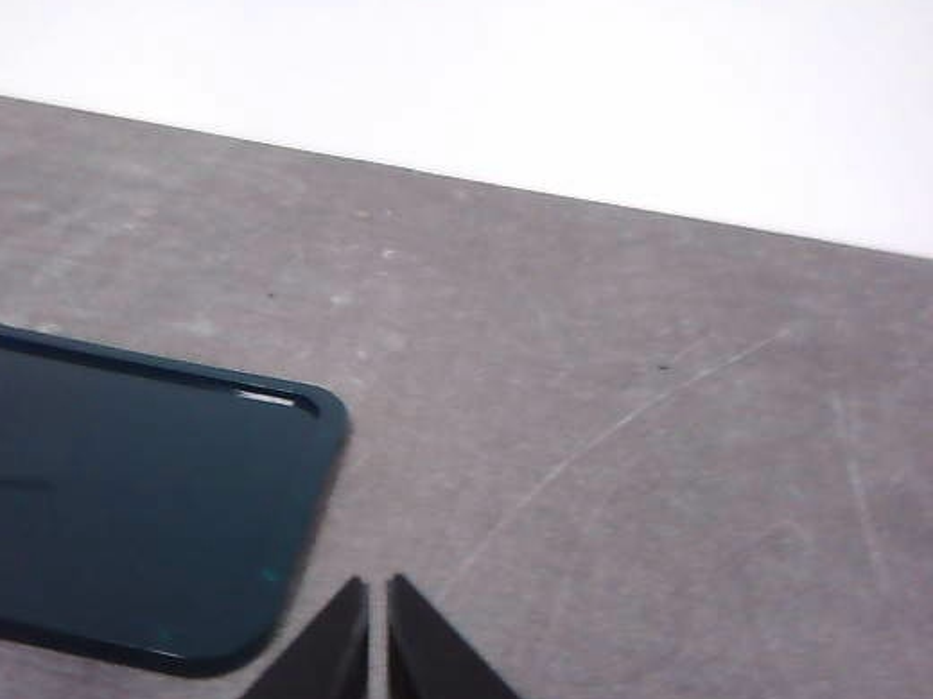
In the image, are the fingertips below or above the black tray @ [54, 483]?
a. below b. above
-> a. below
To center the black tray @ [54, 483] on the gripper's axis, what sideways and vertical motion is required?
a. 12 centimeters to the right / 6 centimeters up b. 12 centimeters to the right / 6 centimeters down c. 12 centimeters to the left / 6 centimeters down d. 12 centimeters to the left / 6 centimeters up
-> c. 12 centimeters to the left / 6 centimeters down
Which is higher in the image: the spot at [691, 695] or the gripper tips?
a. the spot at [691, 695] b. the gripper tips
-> b. the gripper tips
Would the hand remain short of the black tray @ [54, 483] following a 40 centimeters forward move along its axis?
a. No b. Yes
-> a. No
